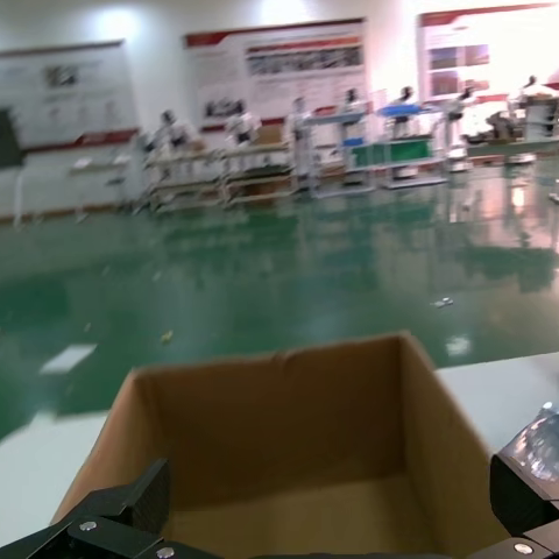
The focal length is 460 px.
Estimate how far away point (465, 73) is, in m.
6.79
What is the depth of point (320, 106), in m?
6.96
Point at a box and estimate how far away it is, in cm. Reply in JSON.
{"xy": [295, 431], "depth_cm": 42.5}
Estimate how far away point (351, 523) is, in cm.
40.5
